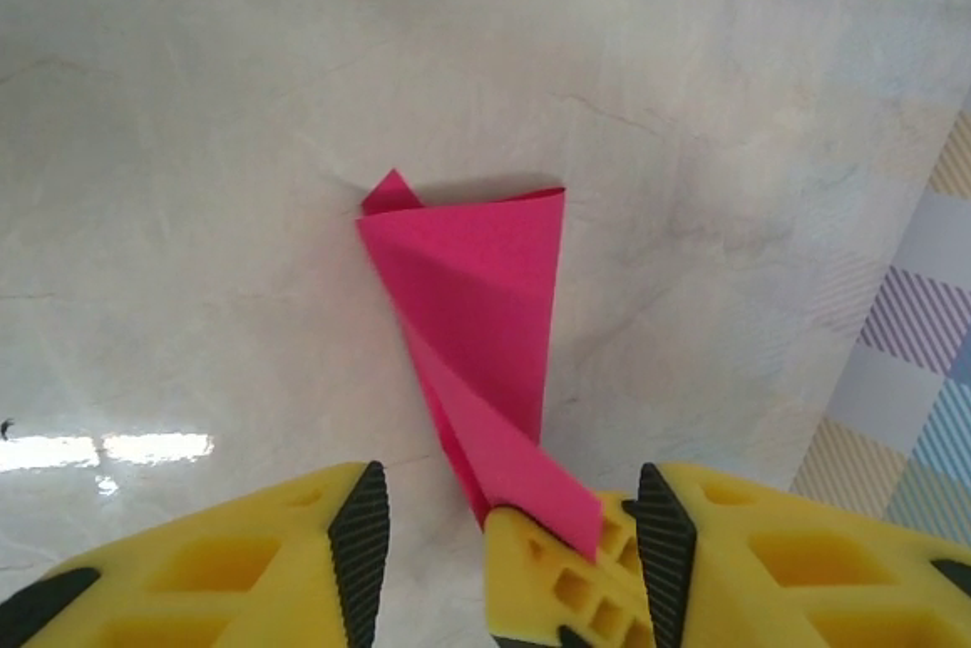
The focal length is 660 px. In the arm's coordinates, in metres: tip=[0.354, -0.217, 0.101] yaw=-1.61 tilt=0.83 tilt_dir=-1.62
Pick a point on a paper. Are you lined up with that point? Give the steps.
Paper: pixel (482, 278)
Spot straight below the gripper: (227, 296)
Offset right in the image ≈ 0.072 m
Offset up in the image ≈ -0.023 m, after correcting for the viewing angle (in raw pixels, the point is above the landing spot)
Image right, in the arm's axes = (cos(yaw), sin(yaw)) = (cos(-1.61), sin(-1.61)) = (-0.039, -0.999)
Image up, in the arm's axes = (-sin(yaw), cos(yaw)) = (0.999, -0.039)
Move = offset right · image right + offset up · image up = 0.072 · (-0.039, -0.999) + (-0.023) · (0.999, -0.039) = (-0.026, -0.071) m
Target = tip + move = (0.354, -0.217) + (-0.026, -0.071) = (0.328, -0.288) m
Length of the move = √((-0.026)² + (-0.071)²) = 0.076 m
Lined up (within 0.02 m)? 0.076 ≥ 0.02, so no
